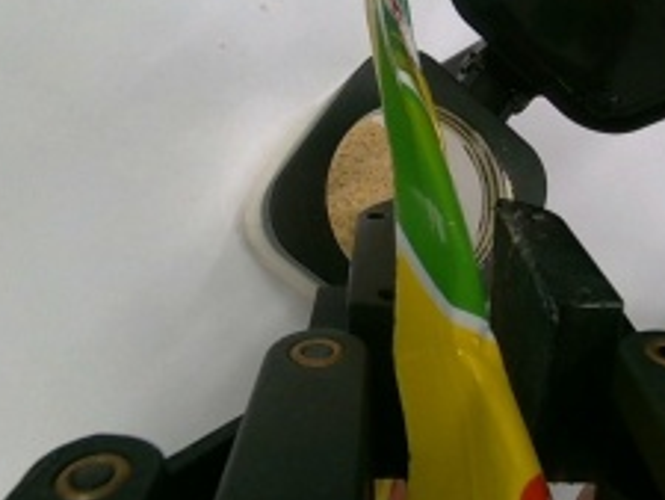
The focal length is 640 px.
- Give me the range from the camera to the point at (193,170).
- Approximately 0.253 m.
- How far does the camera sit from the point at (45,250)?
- 0.240 m from the camera.
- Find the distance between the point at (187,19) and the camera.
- Roughly 0.253 m from the viewpoint.
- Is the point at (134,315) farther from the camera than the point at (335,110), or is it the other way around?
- My answer is the point at (134,315).
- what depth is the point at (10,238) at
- The camera is 0.237 m from the point at (10,238).
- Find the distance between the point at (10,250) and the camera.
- Somewhere near 0.237 m.
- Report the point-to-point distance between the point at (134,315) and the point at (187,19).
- Around 0.115 m.
